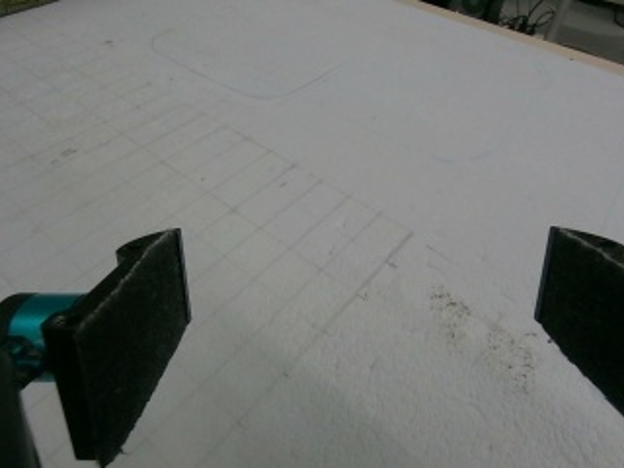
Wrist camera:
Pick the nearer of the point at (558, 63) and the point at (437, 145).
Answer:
the point at (437, 145)
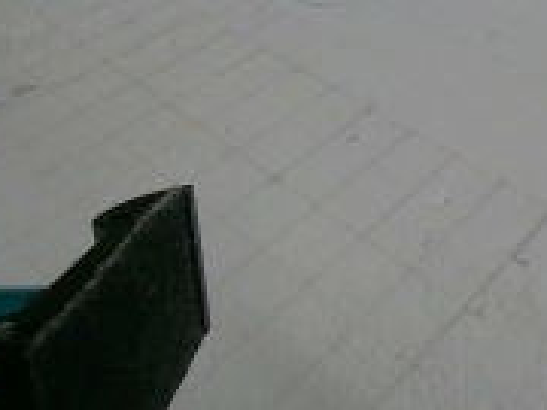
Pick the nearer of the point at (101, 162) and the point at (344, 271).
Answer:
the point at (344, 271)
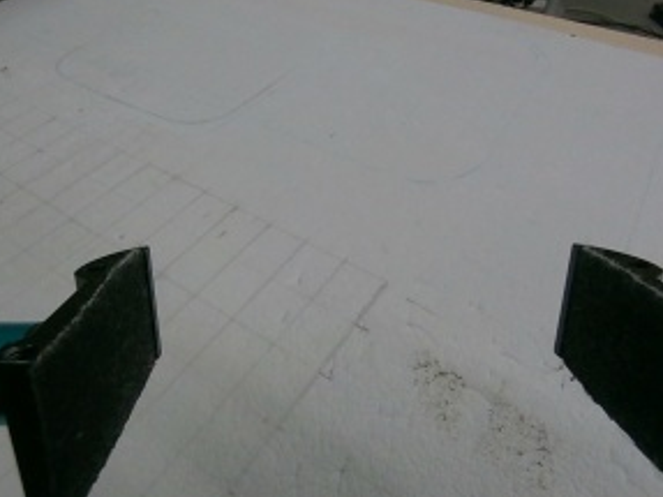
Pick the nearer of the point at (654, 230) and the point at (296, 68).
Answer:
the point at (654, 230)
